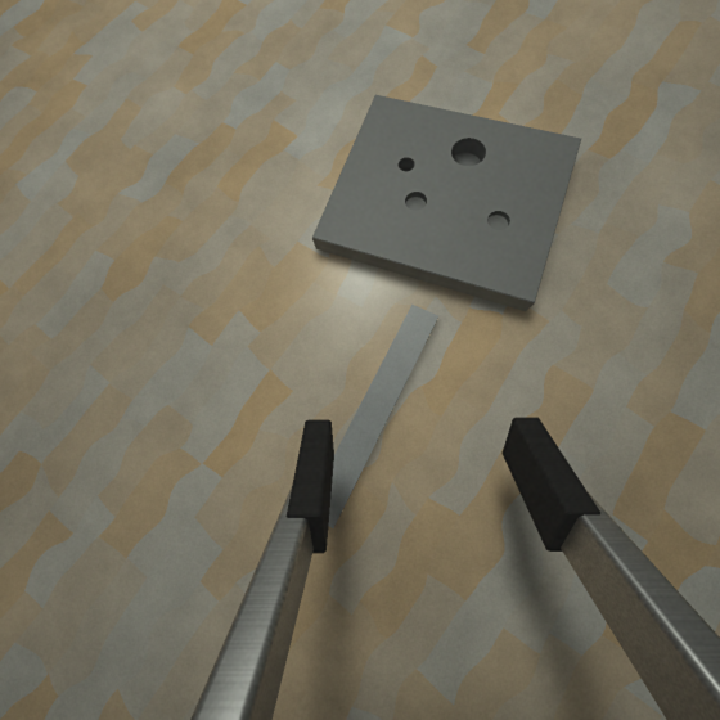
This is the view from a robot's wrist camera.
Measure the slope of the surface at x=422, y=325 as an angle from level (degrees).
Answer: 0 degrees.
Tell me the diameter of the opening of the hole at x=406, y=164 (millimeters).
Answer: 9 mm.
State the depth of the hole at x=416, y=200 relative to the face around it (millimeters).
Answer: 4 mm.
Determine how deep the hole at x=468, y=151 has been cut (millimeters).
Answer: 10 mm.
